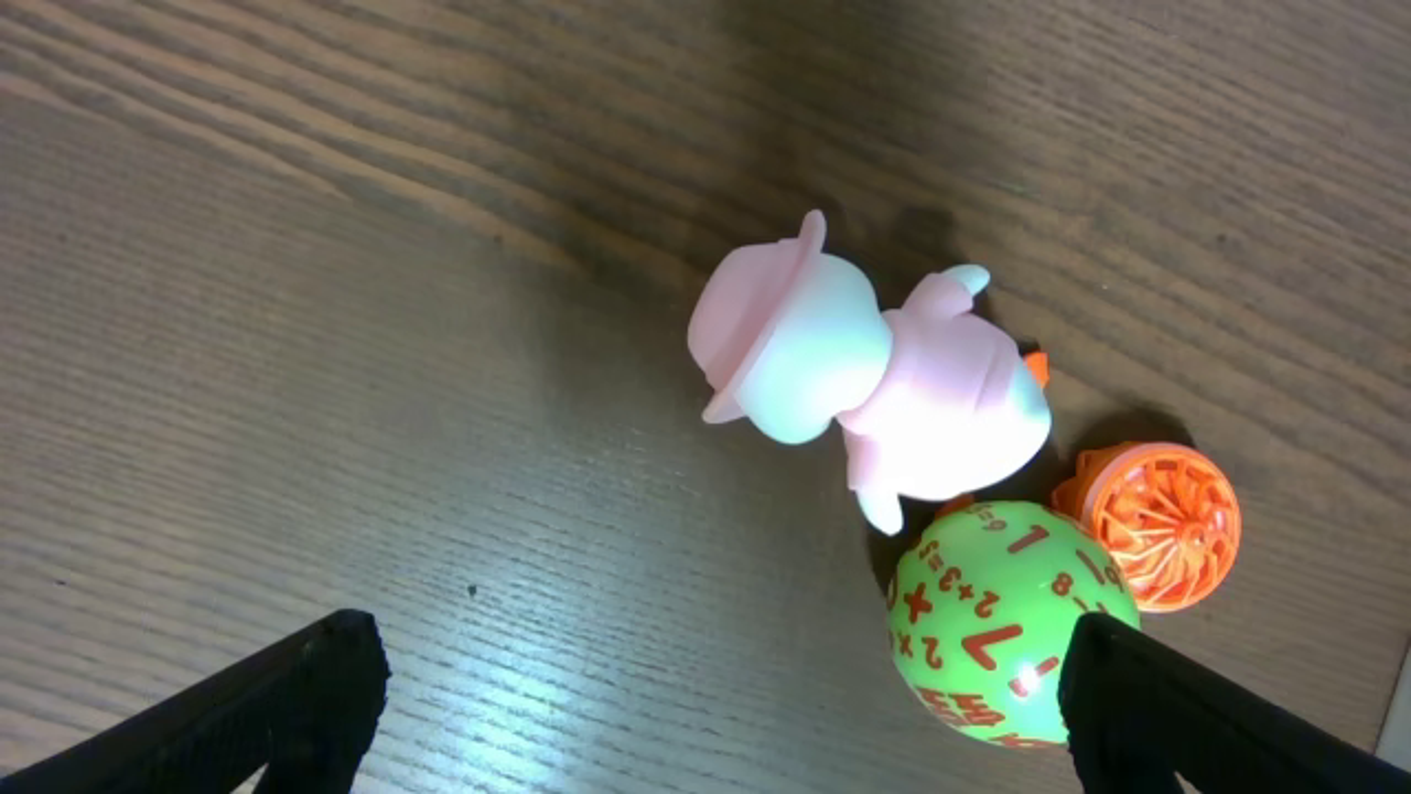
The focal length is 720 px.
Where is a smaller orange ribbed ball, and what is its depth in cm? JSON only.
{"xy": [1158, 519], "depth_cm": 21.4}
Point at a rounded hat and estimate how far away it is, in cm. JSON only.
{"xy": [746, 307], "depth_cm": 18.4}
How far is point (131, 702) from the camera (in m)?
0.211
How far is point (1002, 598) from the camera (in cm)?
17.7
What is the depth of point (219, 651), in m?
0.213
